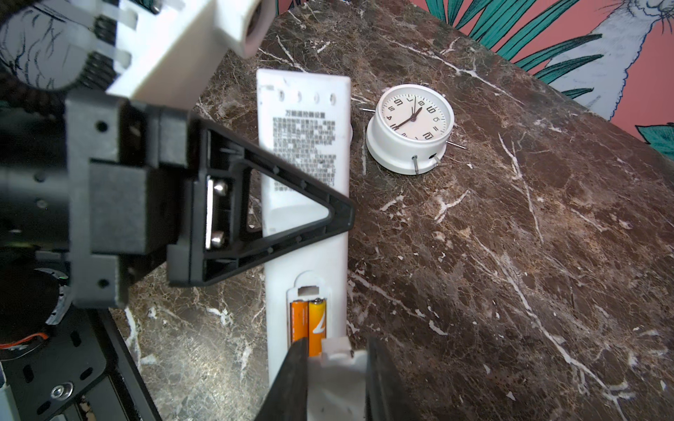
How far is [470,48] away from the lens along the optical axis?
1.505ft

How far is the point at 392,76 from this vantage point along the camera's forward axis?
16.36 inches

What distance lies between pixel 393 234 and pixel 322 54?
344 mm

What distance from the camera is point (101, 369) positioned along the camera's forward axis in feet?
0.722

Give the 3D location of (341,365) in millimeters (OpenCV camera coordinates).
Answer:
(3, 53, 91)

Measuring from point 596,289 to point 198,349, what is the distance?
45.4 centimetres

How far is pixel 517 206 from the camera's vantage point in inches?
12.66

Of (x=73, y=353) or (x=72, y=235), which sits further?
(x=73, y=353)

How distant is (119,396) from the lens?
221mm

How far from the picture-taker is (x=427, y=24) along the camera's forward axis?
0.485m

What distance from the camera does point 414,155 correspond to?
0.996 feet

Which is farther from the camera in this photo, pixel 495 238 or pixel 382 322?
pixel 495 238

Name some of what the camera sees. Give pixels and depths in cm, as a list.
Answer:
- white remote control (303, 146): 12.2 cm
- white battery cover (337, 372): 9.1 cm
- marble table (511, 255): 29.3 cm

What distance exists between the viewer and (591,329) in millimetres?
262

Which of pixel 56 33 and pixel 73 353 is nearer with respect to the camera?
pixel 56 33

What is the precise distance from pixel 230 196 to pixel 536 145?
17.89 inches

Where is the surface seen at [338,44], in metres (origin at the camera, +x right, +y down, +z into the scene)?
(0.009, -0.307, 0.446)

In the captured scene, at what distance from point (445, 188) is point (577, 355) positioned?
218 millimetres
